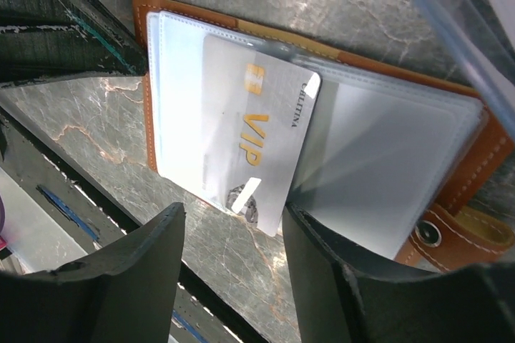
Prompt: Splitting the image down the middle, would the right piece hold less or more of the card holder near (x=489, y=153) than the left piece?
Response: more

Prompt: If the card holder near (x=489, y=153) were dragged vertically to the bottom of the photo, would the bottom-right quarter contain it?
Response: yes

